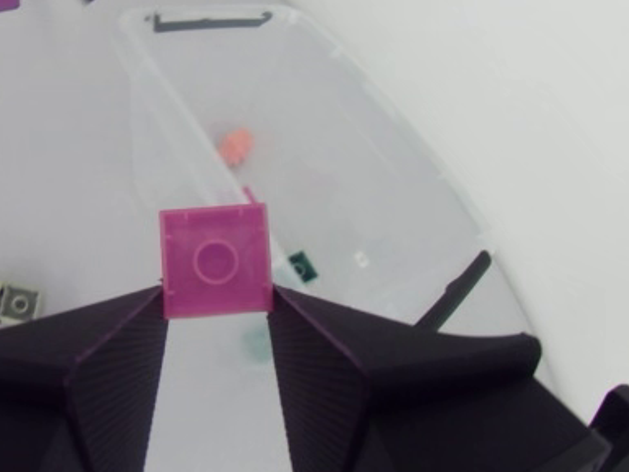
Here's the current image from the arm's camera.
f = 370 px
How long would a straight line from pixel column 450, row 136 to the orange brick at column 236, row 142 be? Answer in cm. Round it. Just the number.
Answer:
38
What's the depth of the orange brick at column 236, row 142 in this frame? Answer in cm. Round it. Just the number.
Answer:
38
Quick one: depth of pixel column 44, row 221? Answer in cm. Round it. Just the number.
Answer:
27
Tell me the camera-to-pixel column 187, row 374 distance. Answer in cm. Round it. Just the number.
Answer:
28
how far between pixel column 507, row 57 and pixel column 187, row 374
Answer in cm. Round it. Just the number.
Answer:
57
